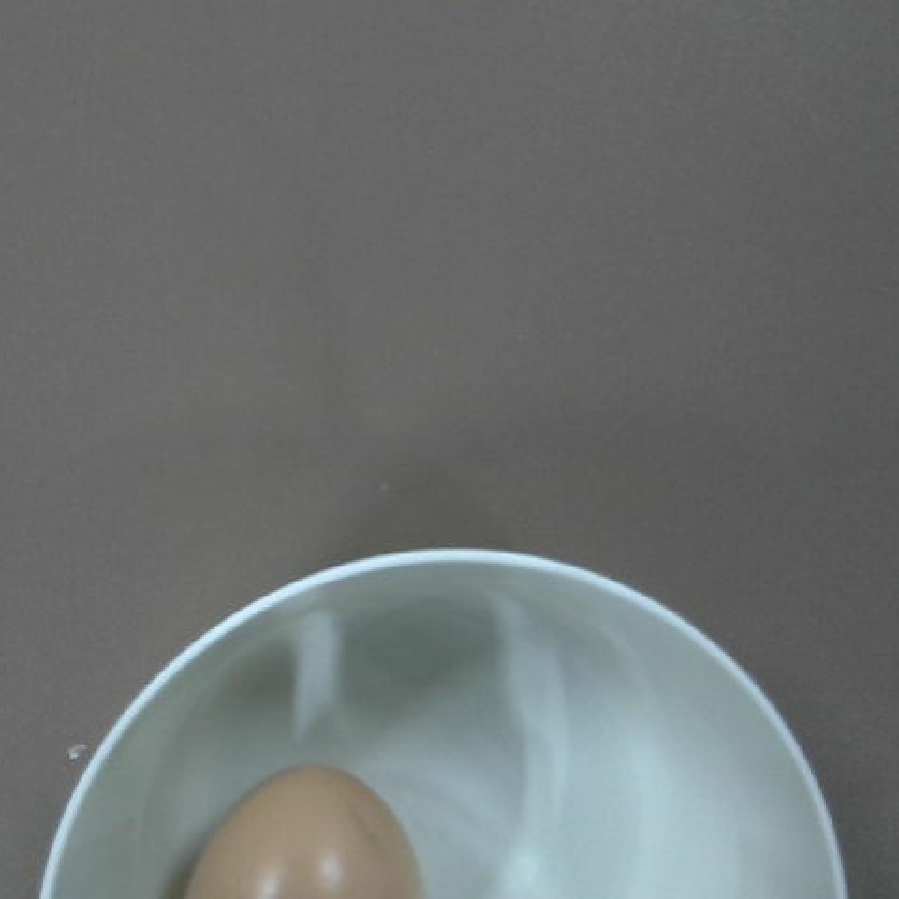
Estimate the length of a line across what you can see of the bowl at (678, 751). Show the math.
Physical span ≈ 10.9 cm
Edge pixels: (117, 724), (783, 724)
Span in the image = 783 - 117 = 666 px
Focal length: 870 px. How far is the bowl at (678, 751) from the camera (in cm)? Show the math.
Depth = focal length * physical span / span in the image = 870 * 10.9 / 666 = 14.2 cm
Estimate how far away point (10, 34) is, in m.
0.172
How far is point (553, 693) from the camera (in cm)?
16.7
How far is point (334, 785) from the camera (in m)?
0.160
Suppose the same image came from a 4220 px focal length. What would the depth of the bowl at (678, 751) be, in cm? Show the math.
Depth = focal length * physical span / span in the image = 4220 * 10.9 / 666 = 69.1 cm
